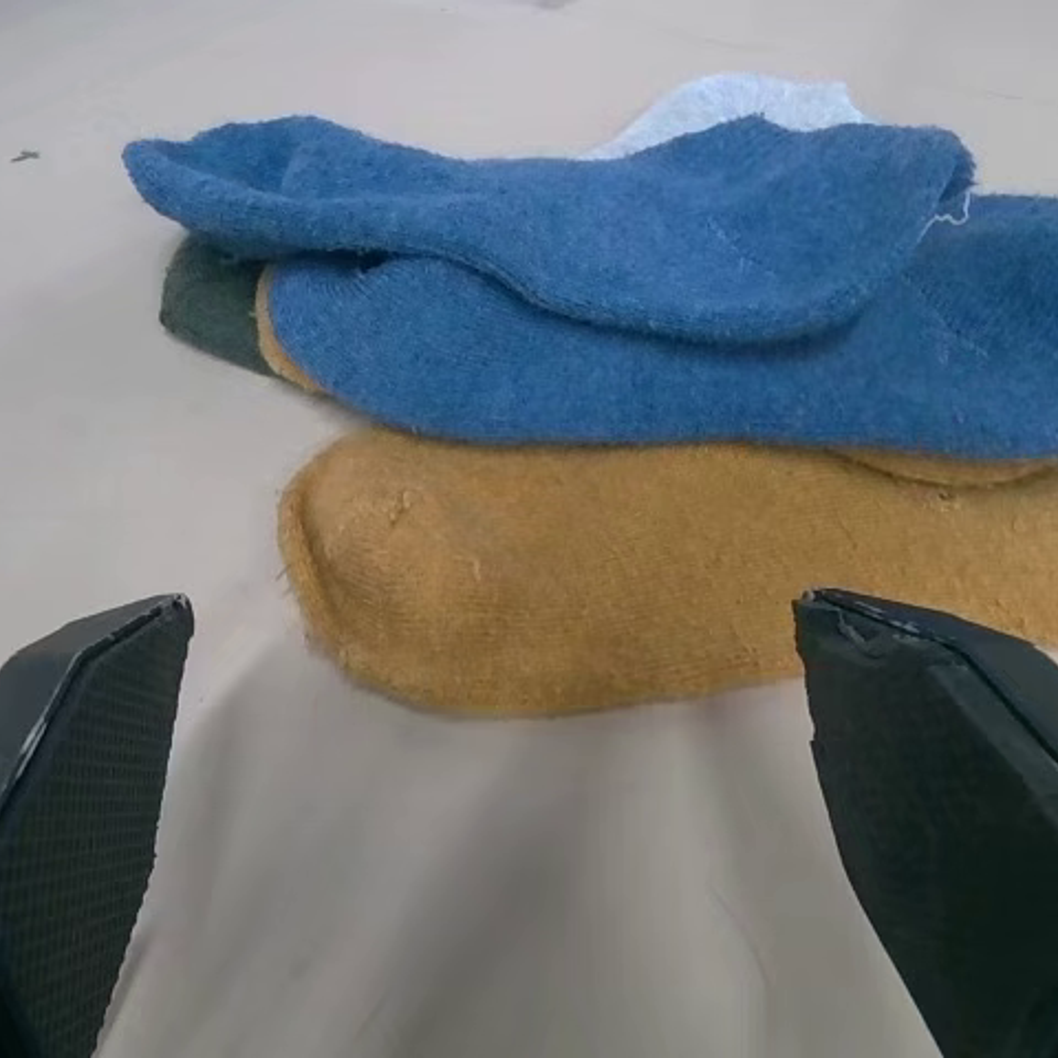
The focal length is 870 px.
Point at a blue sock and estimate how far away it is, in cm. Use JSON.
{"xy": [748, 230], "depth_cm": 16.7}
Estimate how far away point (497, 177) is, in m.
0.19
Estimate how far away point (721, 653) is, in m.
0.13
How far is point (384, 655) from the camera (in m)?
0.13
